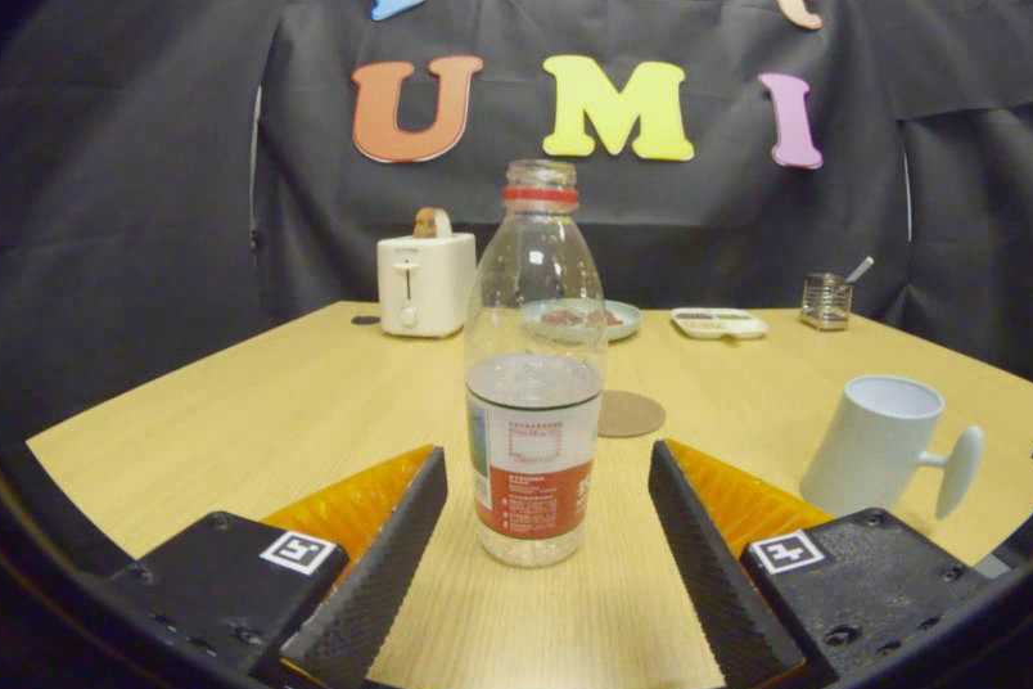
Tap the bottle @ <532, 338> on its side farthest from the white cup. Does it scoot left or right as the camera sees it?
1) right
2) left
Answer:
1)
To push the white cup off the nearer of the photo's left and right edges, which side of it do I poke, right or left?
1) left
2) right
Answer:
1)
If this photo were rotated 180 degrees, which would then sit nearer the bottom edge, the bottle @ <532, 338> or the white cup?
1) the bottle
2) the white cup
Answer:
1)
